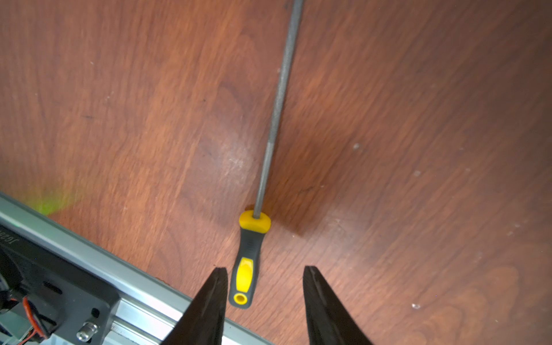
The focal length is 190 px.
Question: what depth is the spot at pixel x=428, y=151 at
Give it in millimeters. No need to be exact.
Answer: 90

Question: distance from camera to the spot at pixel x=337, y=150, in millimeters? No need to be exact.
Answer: 94

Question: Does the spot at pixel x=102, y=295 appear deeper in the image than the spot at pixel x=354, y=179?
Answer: yep

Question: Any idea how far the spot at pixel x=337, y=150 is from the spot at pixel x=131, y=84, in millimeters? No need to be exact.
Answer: 105

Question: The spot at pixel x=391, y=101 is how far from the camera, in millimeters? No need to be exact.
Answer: 85

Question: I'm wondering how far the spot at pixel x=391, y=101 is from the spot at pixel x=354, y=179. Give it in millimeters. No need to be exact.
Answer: 37

